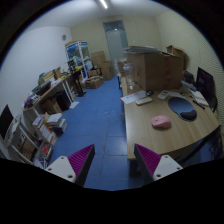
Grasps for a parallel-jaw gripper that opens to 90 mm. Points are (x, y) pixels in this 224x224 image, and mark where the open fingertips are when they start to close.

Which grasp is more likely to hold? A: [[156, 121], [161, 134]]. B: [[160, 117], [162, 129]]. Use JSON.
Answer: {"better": "B", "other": "finger_hits_object"}

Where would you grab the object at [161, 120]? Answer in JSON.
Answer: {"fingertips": [[152, 117], [156, 130]]}

